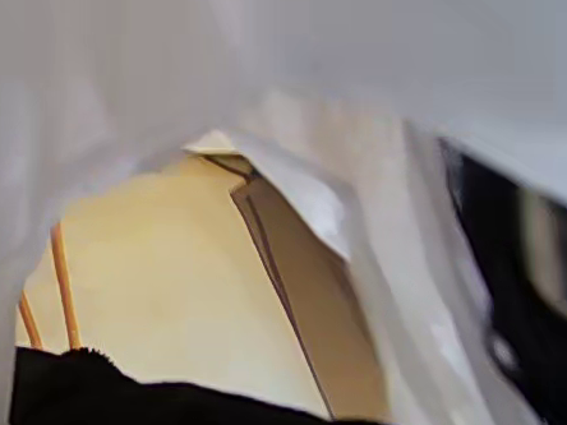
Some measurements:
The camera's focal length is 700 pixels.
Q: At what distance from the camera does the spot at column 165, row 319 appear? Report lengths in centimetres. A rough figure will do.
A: 62 centimeters
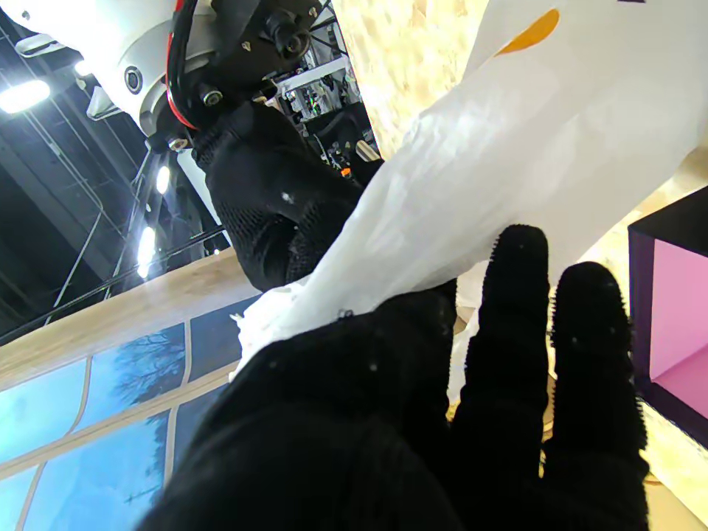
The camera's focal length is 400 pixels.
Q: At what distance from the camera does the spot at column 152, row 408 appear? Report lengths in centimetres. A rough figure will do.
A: 71 centimeters
